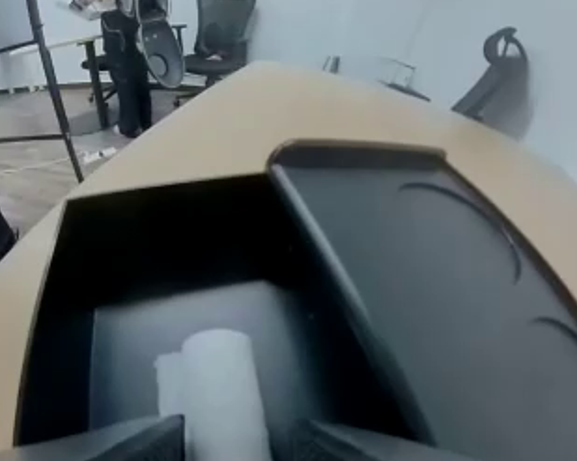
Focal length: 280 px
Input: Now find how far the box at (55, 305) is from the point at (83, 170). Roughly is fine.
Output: ~186 cm
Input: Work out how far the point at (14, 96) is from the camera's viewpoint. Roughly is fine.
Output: ~250 cm
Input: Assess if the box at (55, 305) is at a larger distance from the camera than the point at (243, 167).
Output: no
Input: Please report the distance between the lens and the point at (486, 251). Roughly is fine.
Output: ~16 cm
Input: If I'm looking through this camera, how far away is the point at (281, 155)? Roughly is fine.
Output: ~17 cm
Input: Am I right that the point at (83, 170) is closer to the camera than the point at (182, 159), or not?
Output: no
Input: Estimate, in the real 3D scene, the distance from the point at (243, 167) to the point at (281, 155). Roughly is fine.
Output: ~14 cm
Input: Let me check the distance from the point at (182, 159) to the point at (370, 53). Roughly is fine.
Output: ~270 cm
